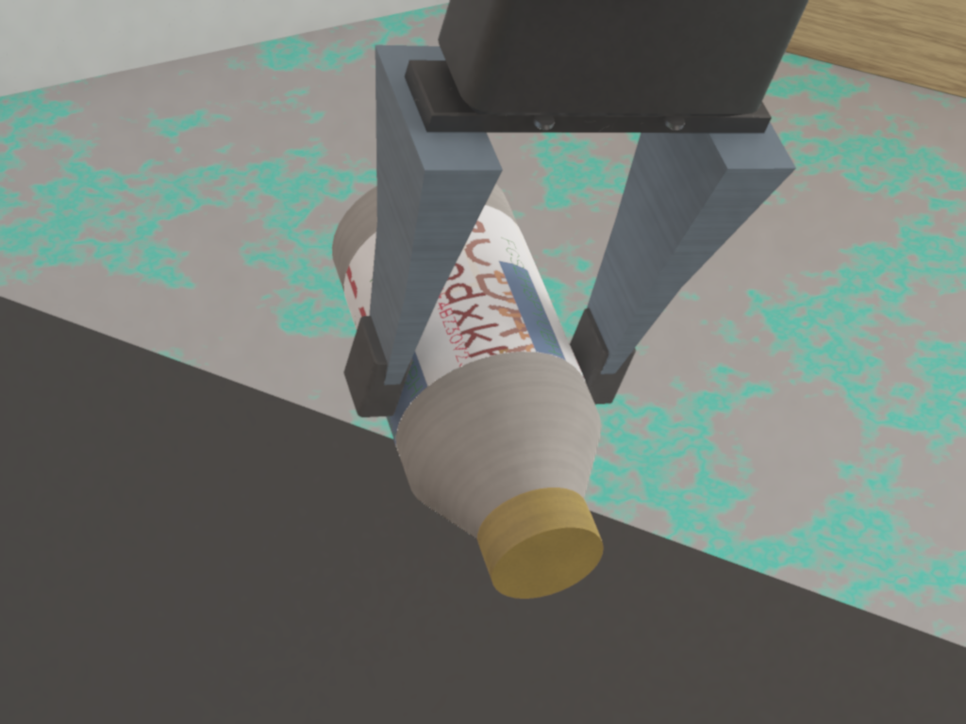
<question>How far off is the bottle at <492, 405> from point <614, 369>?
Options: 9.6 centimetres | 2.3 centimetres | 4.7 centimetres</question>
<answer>4.7 centimetres</answer>
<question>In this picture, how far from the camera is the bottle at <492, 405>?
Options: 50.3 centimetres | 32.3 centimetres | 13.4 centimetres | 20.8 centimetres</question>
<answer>50.3 centimetres</answer>
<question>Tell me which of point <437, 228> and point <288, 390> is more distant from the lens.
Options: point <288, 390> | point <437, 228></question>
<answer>point <288, 390></answer>
